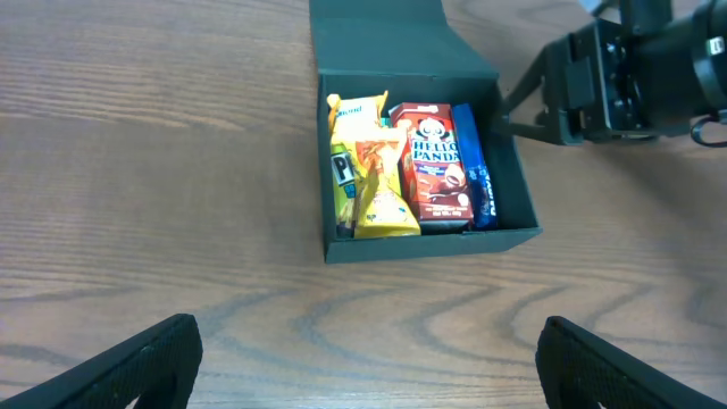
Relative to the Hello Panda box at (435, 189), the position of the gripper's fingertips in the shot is lower.
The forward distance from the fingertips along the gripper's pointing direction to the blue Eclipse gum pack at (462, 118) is 0.35 metres.
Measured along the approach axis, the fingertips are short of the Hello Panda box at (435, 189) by 0.28 metres.
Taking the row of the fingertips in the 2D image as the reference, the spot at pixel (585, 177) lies above it.
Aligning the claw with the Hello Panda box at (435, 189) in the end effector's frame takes 0.07 metres to the right and 0.08 metres down.
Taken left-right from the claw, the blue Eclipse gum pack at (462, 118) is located 0.11 metres to the right.
